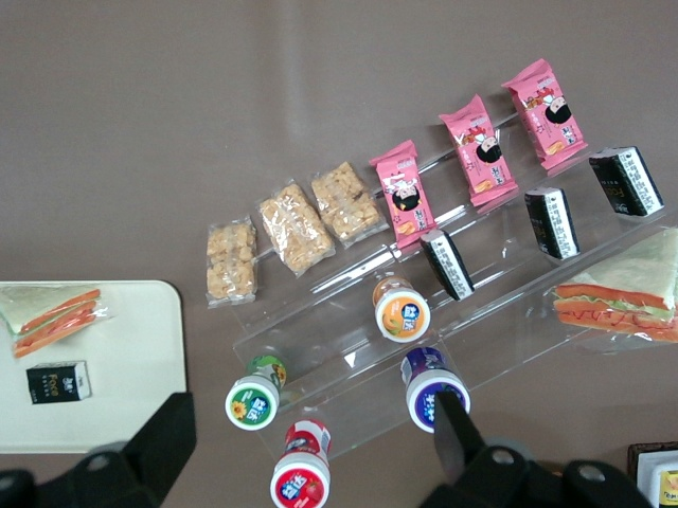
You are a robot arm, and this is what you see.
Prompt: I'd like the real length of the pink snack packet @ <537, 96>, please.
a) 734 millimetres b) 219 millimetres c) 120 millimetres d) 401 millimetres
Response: c)

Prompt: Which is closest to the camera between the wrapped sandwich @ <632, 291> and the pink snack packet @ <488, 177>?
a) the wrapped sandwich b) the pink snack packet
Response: a)

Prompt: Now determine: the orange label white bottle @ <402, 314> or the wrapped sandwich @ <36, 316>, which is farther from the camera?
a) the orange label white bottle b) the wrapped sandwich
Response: b)

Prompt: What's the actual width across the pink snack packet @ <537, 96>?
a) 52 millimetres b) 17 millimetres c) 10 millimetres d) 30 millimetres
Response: a)

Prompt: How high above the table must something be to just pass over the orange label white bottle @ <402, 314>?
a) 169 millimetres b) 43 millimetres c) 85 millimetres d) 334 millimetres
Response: a)

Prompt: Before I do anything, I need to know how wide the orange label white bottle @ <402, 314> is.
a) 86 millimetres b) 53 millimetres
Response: b)

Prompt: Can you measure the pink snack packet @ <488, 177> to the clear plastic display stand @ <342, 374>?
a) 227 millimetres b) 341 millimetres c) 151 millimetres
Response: b)

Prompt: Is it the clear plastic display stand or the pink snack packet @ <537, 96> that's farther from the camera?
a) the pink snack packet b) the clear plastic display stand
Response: b)

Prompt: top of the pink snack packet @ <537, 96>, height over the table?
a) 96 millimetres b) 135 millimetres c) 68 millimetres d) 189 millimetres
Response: c)

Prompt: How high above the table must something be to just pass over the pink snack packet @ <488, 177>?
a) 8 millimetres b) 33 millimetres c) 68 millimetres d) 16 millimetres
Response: c)

